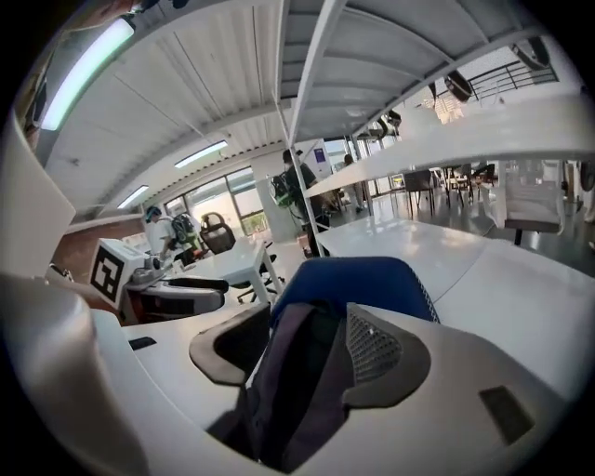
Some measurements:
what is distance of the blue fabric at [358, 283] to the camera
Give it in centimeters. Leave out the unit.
27.2

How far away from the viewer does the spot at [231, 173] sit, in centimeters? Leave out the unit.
408.3

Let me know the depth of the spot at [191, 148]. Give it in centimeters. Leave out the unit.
232.8

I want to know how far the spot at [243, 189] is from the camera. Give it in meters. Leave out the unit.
4.294

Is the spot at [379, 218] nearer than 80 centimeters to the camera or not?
No

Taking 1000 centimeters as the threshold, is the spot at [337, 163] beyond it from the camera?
No

